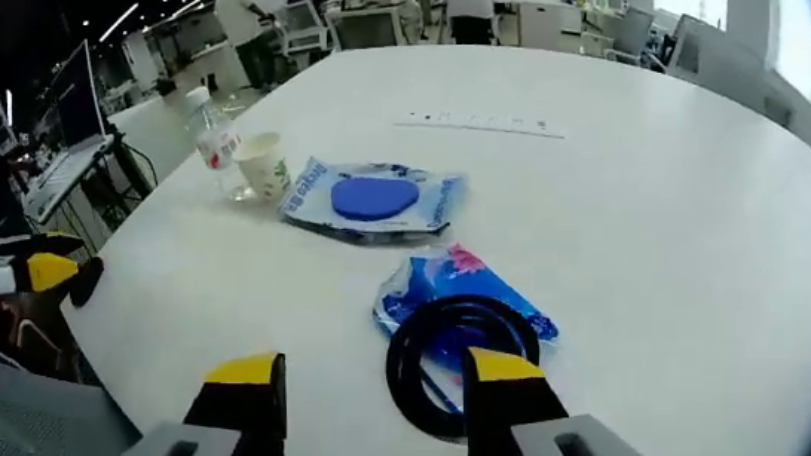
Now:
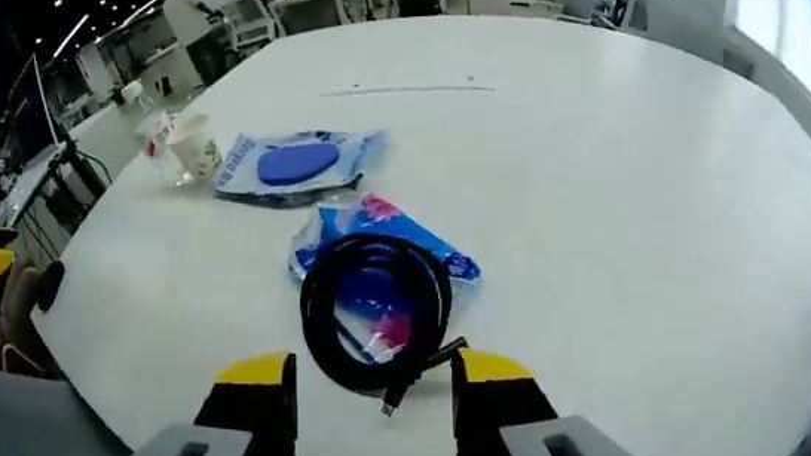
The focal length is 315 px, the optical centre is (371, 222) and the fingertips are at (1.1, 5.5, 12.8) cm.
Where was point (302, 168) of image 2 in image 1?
[380, 205]
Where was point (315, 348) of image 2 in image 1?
[399, 395]
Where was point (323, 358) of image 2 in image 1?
[405, 405]
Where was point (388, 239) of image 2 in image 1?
[486, 302]
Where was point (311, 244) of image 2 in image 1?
[398, 291]
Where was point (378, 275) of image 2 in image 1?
[470, 332]
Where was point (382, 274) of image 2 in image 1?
[475, 331]
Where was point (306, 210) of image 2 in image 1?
[388, 252]
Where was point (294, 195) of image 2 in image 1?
[375, 234]
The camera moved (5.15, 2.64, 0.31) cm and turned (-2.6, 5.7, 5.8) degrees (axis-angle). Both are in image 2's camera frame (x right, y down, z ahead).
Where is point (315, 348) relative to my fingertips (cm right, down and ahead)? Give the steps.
Match in image 1: (399, 395)
Lens distortion: too large to triangulate
Depth by eye ~ 20.5 cm
Right of the camera ~ -3.9 cm
Down from the camera ~ 8.8 cm
Offset = (right, down, depth) - fingertips = (-3.9, 8.8, 20.5) - (1.1, 5.5, 12.8) = (-5.0, 3.3, 7.7) cm
Between the fingers? no
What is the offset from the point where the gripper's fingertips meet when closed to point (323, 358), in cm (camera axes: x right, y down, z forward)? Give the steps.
Match in image 1: (405, 405)
Lens distortion: too large to triangulate
Depth by eye ~ 19.9 cm
Right of the camera ~ -3.3 cm
Down from the camera ~ 9.3 cm
Offset = (right, down, depth) - fingertips = (-3.3, 9.3, 19.9) - (1.1, 5.5, 12.8) = (-4.4, 3.8, 7.1) cm
Between the fingers? no
